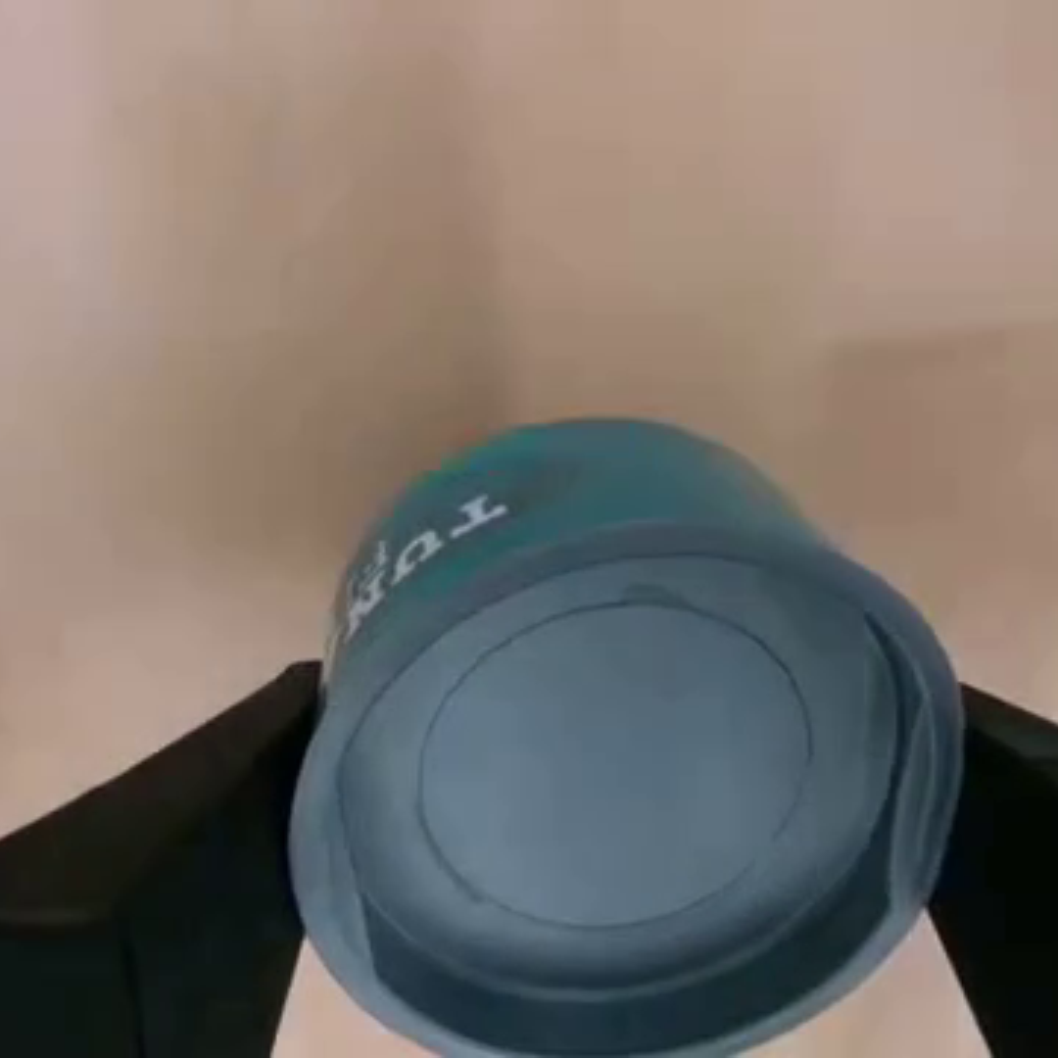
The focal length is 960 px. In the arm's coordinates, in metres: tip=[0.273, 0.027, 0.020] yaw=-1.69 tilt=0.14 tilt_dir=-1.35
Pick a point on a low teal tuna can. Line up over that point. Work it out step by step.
Low teal tuna can: pixel (621, 768)
Where the gripper would land: (619, 693)
Gap right in the image ~ -0.004 m
Gap up in the image ~ 0.002 m
Image right, in the arm's axes = (cos(yaw), sin(yaw)) = (cos(-1.69), sin(-1.69)) = (-0.119, -0.993)
Image up, in the arm's axes = (-sin(yaw), cos(yaw)) = (0.993, -0.119)
Move = gap right * image right + gap up * image up = -0.004 * (-0.119, -0.993) + 0.002 * (0.993, -0.119) = (0.002, 0.004) m
Goal = tip + move = (0.273, 0.027) + (0.002, 0.004) = (0.275, 0.031) m
Distance to move = sqrt(0.002**2 + 0.004**2) = 0.004 m
Lined up to begin with (within 0.02 m)? 0.004 < 0.02, so yes
